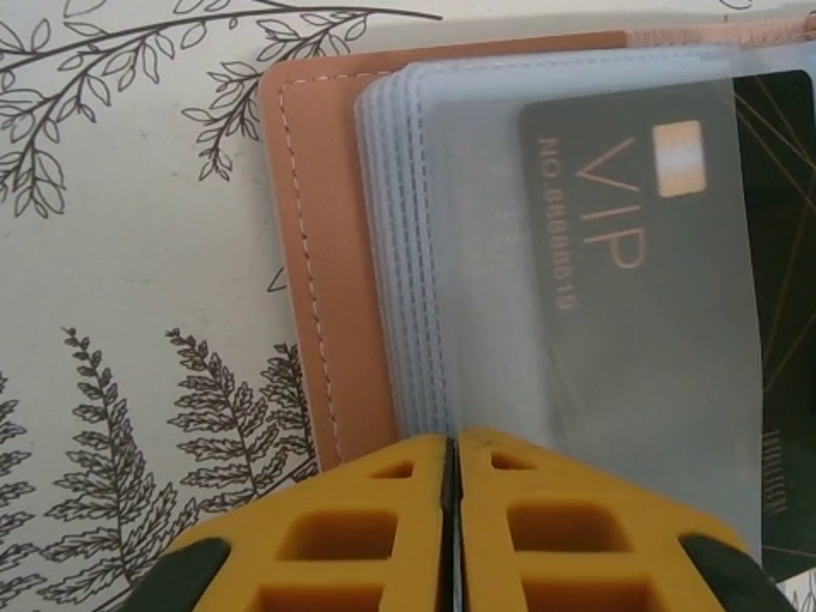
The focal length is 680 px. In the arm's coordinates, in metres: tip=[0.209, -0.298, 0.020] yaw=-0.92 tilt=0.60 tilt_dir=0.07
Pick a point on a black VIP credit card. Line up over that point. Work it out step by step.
Black VIP credit card: at (673, 192)
Going straight down, the gripper lands at: (424, 440)
Offset right in the image ≈ 0.035 m
Offset up in the image ≈ 0.038 m
Image right, in the arm's axes = (cos(yaw), sin(yaw)) = (cos(-0.92), sin(-0.92)) = (0.606, -0.796)
Image up, in the arm's axes = (-sin(yaw), cos(yaw)) = (0.796, 0.606)
Move = offset right × image right + offset up × image up = 0.035 × (0.606, -0.796) + 0.038 × (0.796, 0.606) = (0.051, -0.005) m
New position = tip + move = (0.209, -0.298) + (0.051, -0.005) = (0.260, -0.303) m
Distance to move = √(0.051² + (-0.005)²) = 0.051 m
Lined up before the move (within 0.02 m)? 0.051 ≥ 0.02, so no
